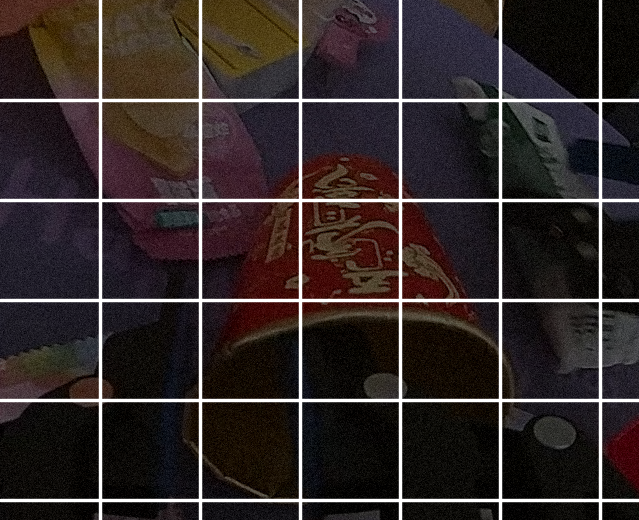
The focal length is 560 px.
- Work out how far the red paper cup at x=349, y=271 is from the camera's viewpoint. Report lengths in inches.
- 4.5 inches.
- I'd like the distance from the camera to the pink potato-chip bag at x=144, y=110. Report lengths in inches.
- 7.0 inches.
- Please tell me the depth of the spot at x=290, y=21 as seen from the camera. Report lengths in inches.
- 8.9 inches.
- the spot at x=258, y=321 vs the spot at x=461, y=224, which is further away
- The spot at x=461, y=224.
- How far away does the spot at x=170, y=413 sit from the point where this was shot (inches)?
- 3.2 inches.
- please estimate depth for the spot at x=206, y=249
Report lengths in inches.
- 6.8 inches.
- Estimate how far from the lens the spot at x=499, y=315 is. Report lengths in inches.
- 9.3 inches.
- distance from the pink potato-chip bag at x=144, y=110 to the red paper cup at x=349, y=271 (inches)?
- 4.1 inches.
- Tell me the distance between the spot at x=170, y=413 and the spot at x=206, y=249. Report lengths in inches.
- 3.8 inches.
